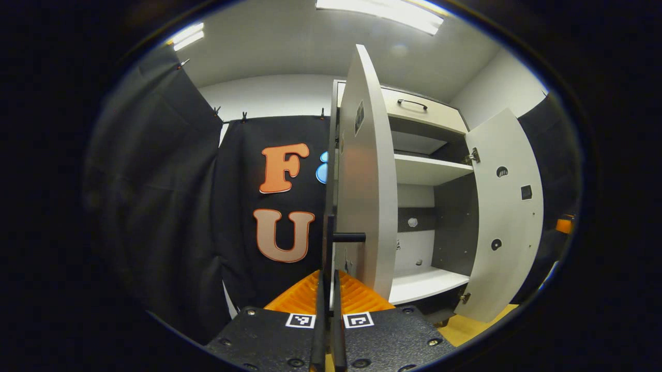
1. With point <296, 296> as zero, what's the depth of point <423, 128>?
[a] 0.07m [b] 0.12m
b
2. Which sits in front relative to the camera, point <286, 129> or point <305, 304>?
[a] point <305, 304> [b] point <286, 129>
a
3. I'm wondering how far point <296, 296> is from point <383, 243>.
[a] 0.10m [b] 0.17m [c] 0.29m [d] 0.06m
d
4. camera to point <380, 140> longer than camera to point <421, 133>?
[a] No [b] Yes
a
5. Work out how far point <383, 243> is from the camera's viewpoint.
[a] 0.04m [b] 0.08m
b
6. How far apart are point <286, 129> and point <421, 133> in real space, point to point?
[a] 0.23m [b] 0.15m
a
